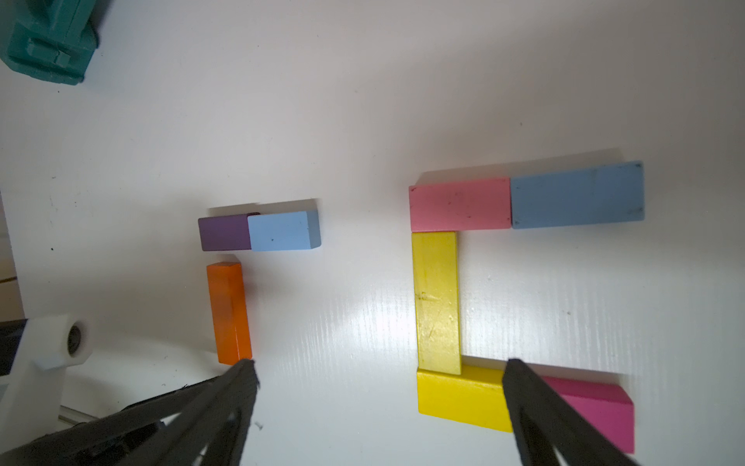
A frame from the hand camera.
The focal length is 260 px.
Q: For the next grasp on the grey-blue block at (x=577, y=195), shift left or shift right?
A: To bring the tool in line with the grey-blue block at (x=577, y=195), nudge it right.
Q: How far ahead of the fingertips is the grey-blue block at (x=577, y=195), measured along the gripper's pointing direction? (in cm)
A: The along-axis distance from the fingertips to the grey-blue block at (x=577, y=195) works out to 7.2 cm.
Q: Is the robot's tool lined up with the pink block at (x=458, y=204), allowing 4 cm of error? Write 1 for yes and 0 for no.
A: 0
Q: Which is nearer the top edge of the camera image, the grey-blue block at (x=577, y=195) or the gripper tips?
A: The grey-blue block at (x=577, y=195) is closer to the top edge than the gripper tips.
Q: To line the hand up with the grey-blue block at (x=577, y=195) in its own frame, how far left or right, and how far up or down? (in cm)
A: Aligning the claw with the grey-blue block at (x=577, y=195) in the gripper's own frame takes 10.8 cm to the right and 4.1 cm up.
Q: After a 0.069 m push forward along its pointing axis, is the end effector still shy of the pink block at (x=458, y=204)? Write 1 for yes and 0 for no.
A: 1
